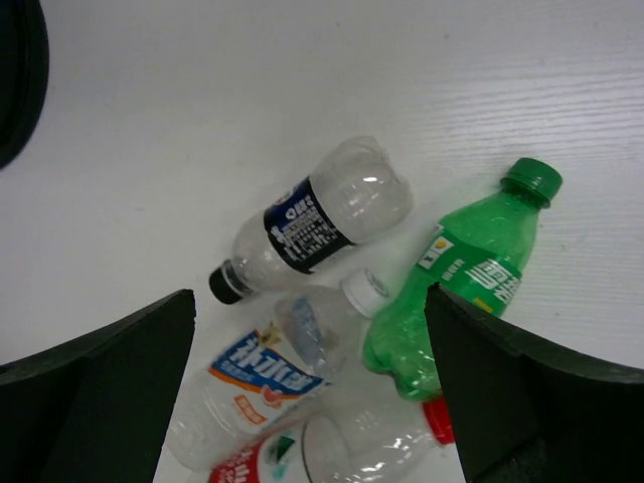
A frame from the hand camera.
(1) Point (623,217) — depth, in cm? Roughly is fine.
Solution: 24
(2) How far is point (98,326) from me, looking through this camera, in cm? Roughly is fine.
Solution: 37
(3) Distance from point (486,337) to point (623,217), in cm? Roughly is fine.
Solution: 21
(4) Which has the larger distance to the camera, point (528,385) or point (347,285)?
Solution: point (347,285)
(5) what is distance of point (269,267) to the camera
Measure in cm. Roughly is fine.
Solution: 26
(6) Point (170,431) vs point (486,337), which is nearer the lens?
Solution: point (486,337)
